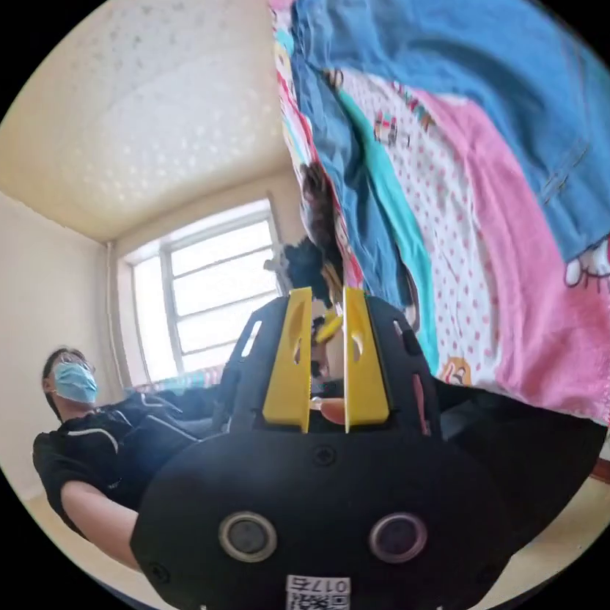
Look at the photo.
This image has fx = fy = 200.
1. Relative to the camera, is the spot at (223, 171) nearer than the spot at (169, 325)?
yes
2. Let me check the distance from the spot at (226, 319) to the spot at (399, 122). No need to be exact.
about 1.8 m
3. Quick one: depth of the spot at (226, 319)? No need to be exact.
about 1.8 m
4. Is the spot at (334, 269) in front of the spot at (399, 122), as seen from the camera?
no
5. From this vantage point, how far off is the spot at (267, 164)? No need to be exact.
about 1.4 m
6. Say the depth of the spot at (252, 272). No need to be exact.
about 1.8 m
